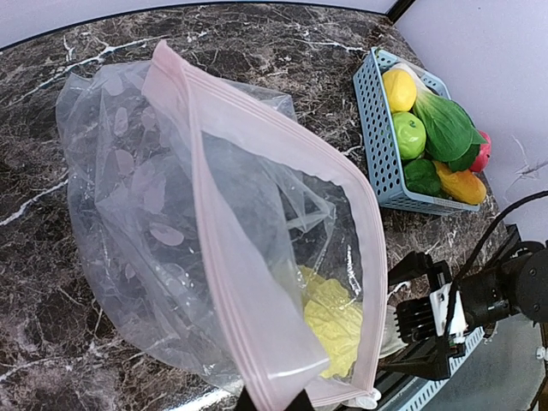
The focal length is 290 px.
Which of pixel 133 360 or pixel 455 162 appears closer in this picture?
pixel 133 360

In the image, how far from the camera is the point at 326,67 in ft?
1.68

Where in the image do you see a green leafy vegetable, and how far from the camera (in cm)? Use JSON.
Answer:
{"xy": [445, 124], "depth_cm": 37.6}

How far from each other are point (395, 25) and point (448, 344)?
36.17 inches

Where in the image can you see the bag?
(146,215)

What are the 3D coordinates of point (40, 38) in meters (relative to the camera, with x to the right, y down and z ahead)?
(-0.387, -0.288, 0.340)

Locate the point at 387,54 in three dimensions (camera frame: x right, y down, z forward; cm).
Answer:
(22.4, -28.2, 46.4)

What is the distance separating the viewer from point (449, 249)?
1.587 feet

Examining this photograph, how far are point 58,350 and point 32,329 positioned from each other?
40mm

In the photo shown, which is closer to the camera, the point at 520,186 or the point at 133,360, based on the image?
the point at 133,360

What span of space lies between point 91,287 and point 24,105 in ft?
0.93

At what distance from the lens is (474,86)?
616mm

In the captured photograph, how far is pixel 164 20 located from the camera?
426 millimetres

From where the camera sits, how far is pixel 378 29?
64.1cm

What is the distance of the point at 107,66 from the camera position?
1.194 ft

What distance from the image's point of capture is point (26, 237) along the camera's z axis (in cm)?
27.0

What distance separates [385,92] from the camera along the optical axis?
419 millimetres

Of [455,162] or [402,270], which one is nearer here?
[402,270]

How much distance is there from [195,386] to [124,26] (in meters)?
0.55
